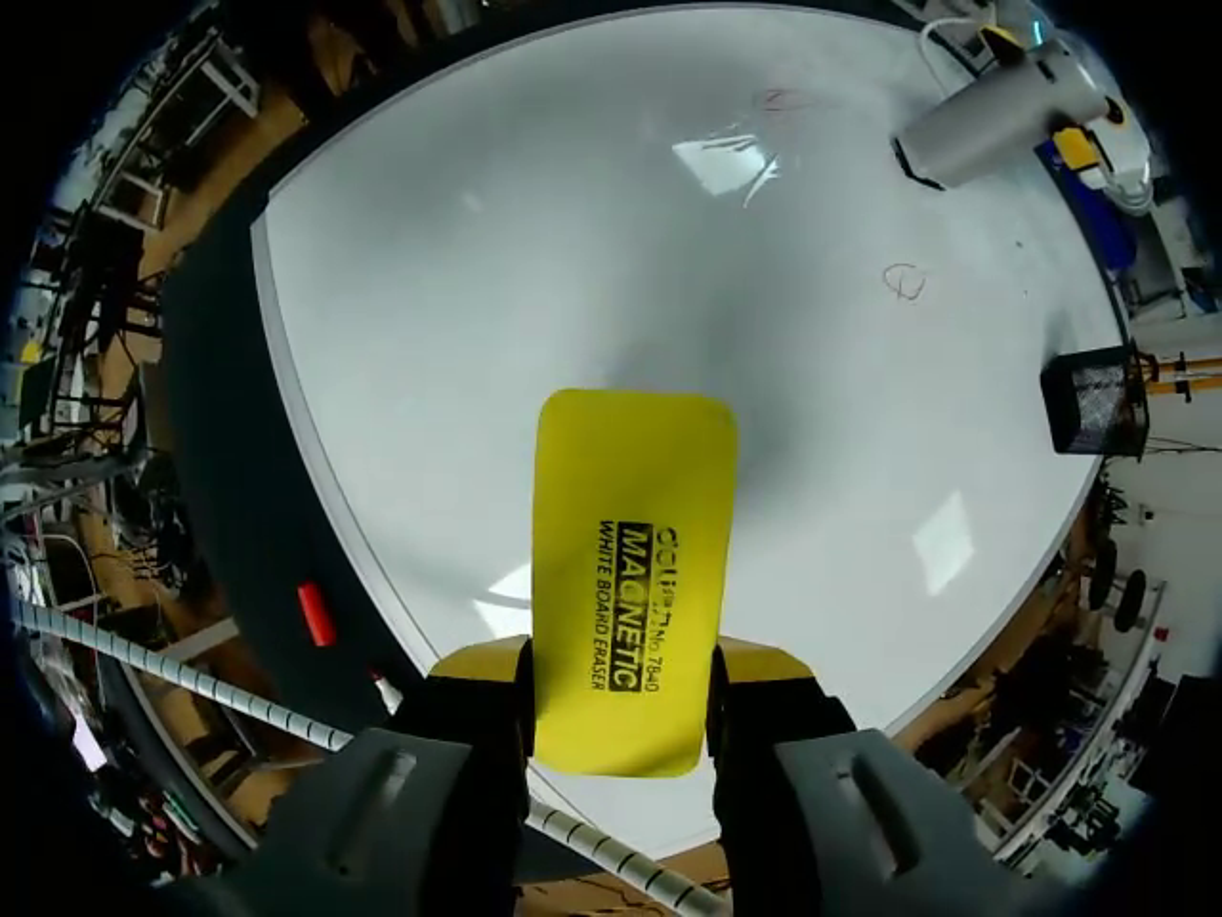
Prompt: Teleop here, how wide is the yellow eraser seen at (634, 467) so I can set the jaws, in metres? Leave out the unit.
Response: 0.044

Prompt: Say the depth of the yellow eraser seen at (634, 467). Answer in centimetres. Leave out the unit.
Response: 9.0

